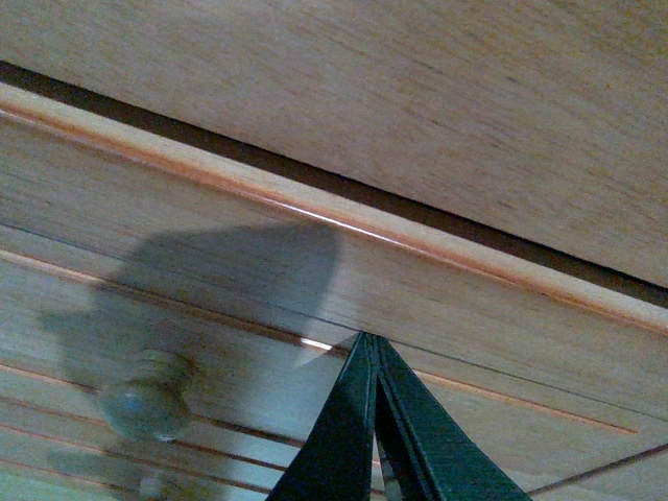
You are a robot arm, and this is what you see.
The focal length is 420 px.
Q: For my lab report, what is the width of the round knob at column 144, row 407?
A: about 0.019 m
